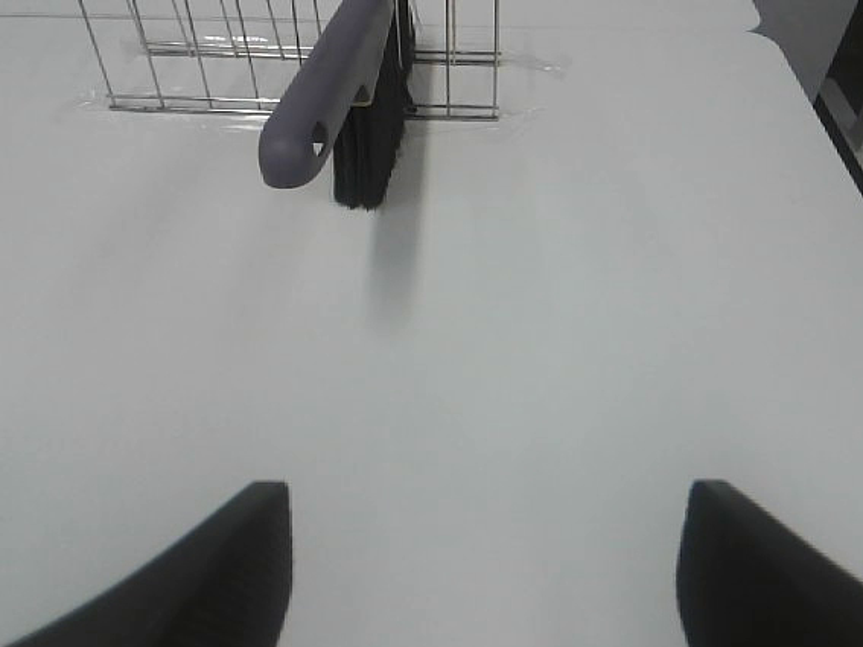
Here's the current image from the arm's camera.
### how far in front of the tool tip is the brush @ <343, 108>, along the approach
About 30.9 cm.

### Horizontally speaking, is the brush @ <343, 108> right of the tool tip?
No.

